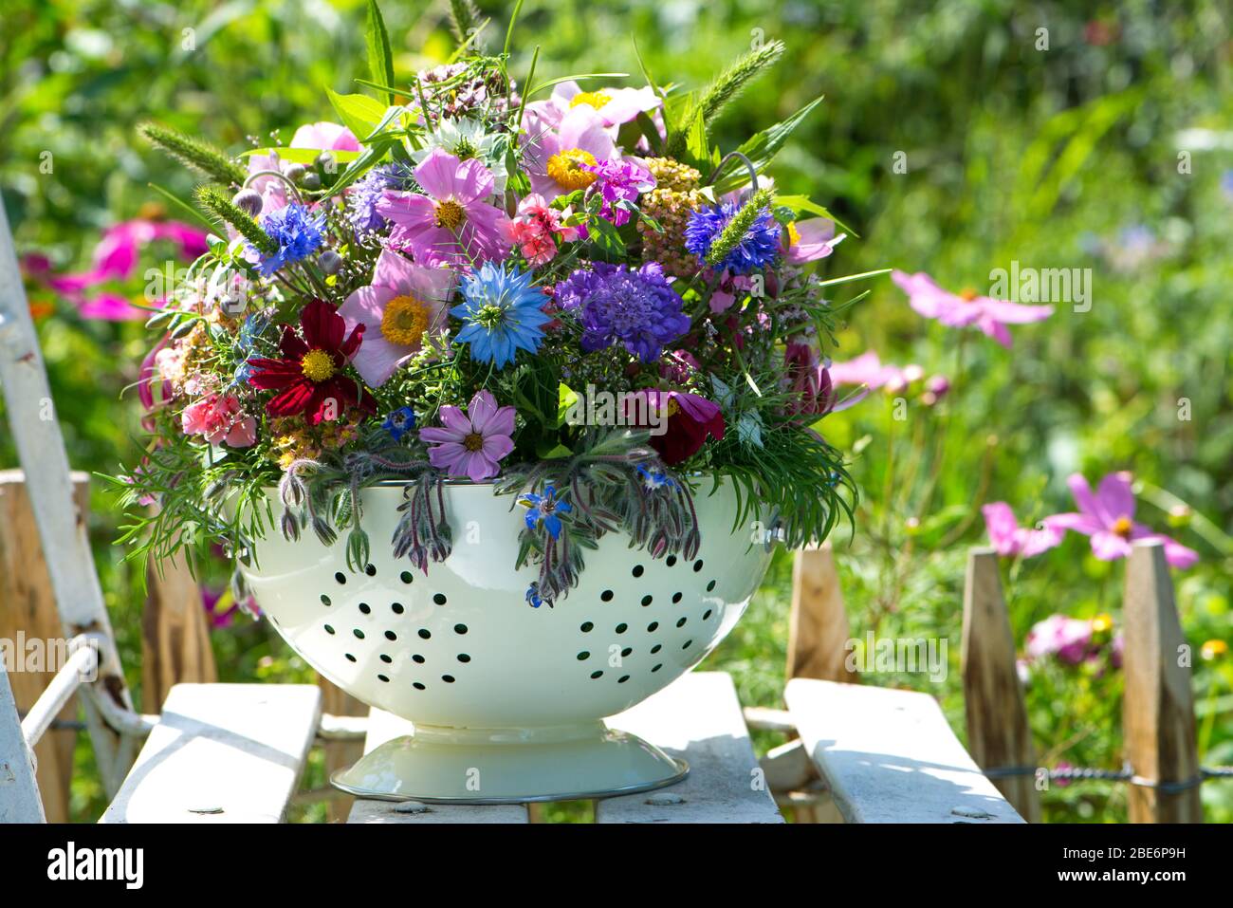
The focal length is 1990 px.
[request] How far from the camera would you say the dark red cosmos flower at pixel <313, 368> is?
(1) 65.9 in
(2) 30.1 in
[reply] (2) 30.1 in
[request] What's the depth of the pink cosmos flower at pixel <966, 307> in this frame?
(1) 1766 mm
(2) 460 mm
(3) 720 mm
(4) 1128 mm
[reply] (4) 1128 mm
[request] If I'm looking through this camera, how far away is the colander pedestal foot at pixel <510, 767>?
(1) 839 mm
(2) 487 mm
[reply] (1) 839 mm
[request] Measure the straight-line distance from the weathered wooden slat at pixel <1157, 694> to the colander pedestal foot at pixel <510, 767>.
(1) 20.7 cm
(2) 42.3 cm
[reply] (2) 42.3 cm
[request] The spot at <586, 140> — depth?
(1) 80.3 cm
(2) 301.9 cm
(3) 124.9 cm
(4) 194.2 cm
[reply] (1) 80.3 cm
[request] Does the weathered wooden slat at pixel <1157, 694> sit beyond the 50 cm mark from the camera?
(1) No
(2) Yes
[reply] (2) Yes
